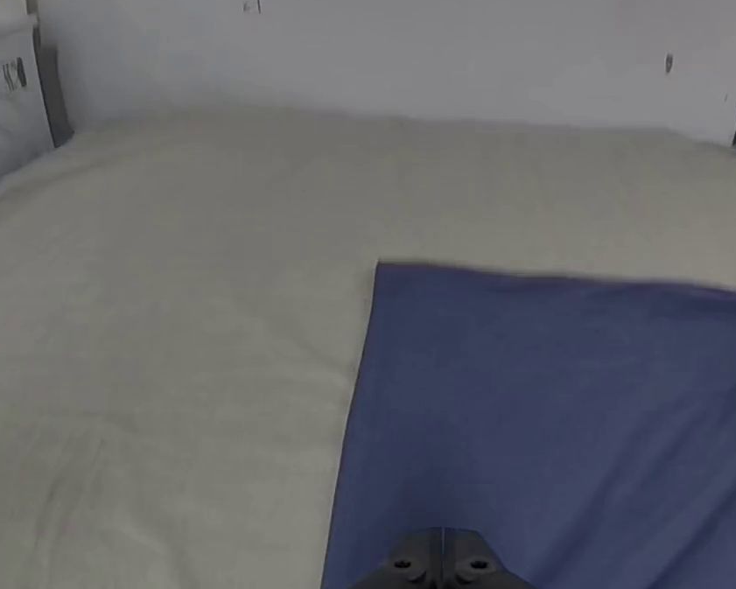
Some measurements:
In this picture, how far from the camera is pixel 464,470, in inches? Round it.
12 in
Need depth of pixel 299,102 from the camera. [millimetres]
1152 mm
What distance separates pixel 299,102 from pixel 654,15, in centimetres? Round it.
86 cm
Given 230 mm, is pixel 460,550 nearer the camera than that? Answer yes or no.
yes
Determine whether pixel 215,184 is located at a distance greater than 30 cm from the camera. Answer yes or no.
yes
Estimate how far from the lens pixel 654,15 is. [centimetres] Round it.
88 cm
